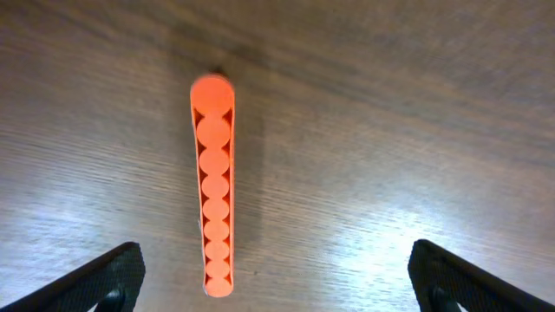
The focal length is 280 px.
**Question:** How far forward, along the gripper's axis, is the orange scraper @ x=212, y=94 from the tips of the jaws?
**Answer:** 5.0 centimetres

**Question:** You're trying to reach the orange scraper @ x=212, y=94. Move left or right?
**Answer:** left

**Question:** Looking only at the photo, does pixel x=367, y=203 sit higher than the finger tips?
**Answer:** yes

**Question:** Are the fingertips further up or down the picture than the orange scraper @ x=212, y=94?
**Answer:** down

